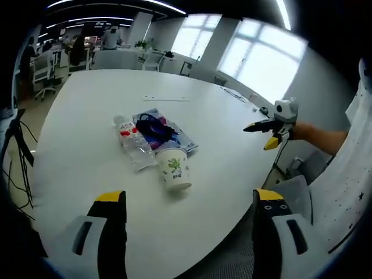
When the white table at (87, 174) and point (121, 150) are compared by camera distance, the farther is point (121, 150).
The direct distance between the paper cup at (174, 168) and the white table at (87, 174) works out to 199 mm.
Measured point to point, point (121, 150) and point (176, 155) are 149 mm apart.
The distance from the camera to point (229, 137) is 540 mm.
